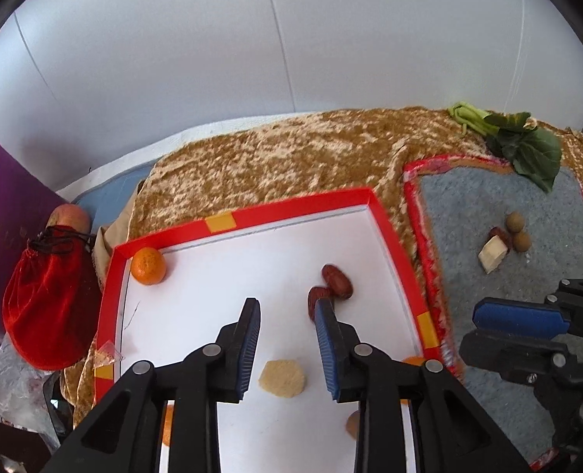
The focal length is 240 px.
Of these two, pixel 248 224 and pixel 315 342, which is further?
pixel 248 224

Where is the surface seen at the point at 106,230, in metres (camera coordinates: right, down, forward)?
(-0.222, -0.009, 0.224)

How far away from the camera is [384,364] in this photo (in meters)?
0.068

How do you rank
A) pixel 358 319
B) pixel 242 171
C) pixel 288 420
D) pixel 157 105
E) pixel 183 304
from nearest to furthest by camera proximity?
1. pixel 288 420
2. pixel 358 319
3. pixel 183 304
4. pixel 242 171
5. pixel 157 105

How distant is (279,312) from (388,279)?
0.089m

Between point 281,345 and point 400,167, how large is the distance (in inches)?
8.00

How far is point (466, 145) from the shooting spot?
245 mm

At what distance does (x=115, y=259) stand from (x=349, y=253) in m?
0.228

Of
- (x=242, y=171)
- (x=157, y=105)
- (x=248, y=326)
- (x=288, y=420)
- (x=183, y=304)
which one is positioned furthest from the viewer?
(x=157, y=105)

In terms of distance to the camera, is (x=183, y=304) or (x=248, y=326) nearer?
(x=248, y=326)

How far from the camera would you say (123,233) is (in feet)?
0.735

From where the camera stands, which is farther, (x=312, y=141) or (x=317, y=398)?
(x=312, y=141)

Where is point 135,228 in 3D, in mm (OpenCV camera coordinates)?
(-174, -10, 226)

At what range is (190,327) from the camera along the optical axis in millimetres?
173

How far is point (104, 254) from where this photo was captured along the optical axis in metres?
0.207

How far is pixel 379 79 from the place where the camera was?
26.5 cm

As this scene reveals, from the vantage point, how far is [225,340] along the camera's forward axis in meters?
0.085

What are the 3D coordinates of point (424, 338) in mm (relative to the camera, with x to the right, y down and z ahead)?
(91, 68, 133)

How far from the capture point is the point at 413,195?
0.199 meters

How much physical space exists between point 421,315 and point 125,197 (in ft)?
1.191

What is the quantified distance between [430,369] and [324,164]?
219mm

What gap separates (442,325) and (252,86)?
0.345m

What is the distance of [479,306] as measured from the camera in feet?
0.288
